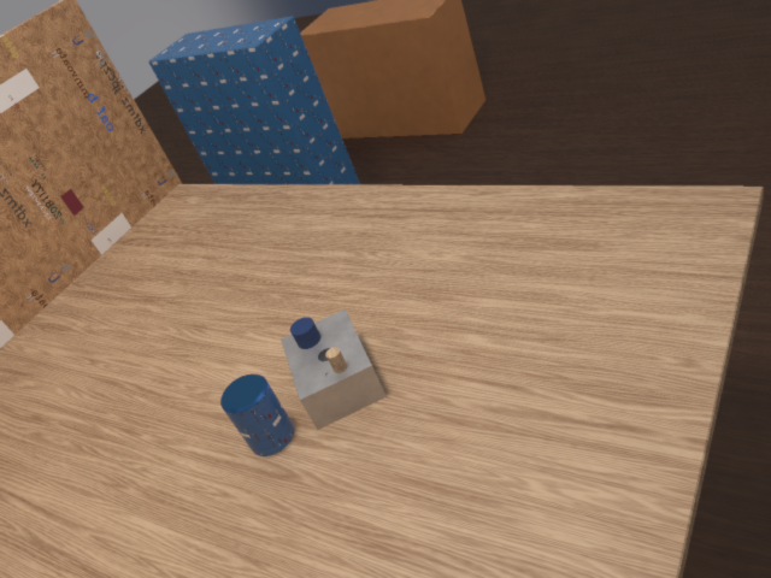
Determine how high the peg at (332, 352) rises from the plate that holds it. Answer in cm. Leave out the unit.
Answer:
3.4
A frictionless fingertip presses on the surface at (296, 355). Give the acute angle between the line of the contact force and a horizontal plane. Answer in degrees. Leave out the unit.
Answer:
90
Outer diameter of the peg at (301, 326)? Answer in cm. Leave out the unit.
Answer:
4.0
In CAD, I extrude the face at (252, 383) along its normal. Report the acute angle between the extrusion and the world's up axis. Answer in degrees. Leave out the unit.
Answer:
0
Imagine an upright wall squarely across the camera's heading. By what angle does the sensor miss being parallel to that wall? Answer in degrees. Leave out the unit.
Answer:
37
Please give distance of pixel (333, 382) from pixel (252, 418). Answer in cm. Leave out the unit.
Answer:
12.6
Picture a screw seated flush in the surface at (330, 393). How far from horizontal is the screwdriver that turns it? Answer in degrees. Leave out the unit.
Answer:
1
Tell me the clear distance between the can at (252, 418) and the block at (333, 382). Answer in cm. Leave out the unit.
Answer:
3.1
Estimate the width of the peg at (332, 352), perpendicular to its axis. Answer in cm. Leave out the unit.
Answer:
2.2
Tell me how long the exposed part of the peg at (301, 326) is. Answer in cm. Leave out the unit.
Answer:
3.2
